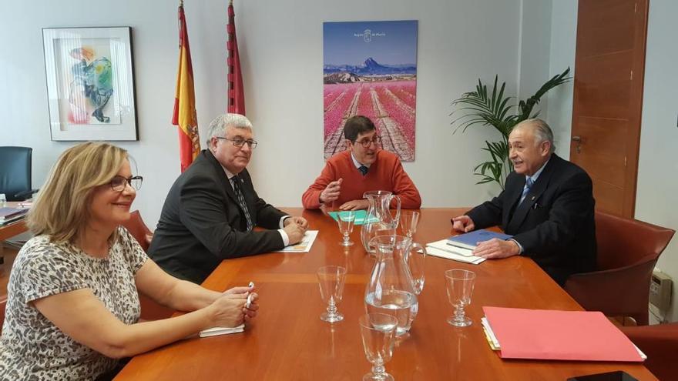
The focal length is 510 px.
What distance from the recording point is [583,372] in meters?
1.14

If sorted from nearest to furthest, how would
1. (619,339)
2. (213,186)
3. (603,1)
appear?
(619,339) → (213,186) → (603,1)

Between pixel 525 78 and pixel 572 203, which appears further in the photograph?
pixel 525 78

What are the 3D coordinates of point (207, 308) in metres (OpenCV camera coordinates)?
(-0.35, 0.31, 1.37)

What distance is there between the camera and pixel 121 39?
445 cm

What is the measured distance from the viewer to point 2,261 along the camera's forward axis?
4.54 metres

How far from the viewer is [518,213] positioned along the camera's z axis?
2447mm

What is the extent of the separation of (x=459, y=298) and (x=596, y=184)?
8.68 ft

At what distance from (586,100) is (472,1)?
4.20 feet

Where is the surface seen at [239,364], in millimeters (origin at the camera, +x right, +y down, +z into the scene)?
(-230, 402, 1182)

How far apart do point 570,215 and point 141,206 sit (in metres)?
3.84

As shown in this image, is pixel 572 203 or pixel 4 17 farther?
pixel 4 17

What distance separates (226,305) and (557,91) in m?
3.61

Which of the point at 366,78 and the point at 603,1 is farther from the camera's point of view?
the point at 366,78

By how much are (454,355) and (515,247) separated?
909mm

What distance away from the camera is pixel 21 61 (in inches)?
181

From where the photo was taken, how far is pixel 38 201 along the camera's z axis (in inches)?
54.4

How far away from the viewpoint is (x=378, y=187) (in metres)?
3.12

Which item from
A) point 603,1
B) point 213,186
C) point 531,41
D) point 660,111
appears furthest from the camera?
point 531,41

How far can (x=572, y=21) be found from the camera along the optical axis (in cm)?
388

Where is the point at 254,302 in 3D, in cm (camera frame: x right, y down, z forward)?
(-23, 31, 140)

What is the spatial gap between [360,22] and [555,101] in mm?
1732

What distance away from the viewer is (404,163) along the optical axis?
452 centimetres
